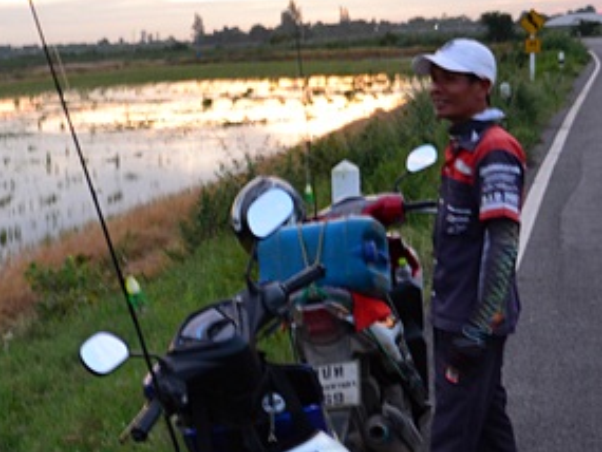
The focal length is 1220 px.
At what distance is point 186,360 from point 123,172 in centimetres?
2237

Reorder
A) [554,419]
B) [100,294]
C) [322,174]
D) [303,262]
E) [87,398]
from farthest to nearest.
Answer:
[322,174]
[100,294]
[87,398]
[554,419]
[303,262]

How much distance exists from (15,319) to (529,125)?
10.4 metres

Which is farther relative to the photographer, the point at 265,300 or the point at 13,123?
the point at 13,123

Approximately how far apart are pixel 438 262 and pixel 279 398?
112 cm

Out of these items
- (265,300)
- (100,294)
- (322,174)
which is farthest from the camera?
(322,174)

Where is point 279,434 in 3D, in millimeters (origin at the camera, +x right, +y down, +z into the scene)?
(-64, 625, 3650)

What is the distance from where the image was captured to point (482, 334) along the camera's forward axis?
4.24 m

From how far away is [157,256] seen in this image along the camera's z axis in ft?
48.6

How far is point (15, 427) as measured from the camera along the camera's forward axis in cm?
782

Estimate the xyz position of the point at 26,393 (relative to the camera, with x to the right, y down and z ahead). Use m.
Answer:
(-1.99, 1.21, 8.65)

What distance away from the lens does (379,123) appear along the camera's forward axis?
2039 cm

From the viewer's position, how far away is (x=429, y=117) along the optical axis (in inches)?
758

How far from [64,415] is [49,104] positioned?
45871mm

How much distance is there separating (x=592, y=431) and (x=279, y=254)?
203 centimetres

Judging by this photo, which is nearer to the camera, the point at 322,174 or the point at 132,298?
the point at 132,298

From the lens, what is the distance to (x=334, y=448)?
11.9 feet

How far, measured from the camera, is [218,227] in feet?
47.4

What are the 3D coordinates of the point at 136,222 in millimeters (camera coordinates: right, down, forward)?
(-2364, -47, 17455)

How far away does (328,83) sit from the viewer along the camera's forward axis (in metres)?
51.1

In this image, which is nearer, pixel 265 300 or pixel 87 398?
pixel 265 300

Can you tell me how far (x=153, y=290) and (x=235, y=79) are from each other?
5147 centimetres

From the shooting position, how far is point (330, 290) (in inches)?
199
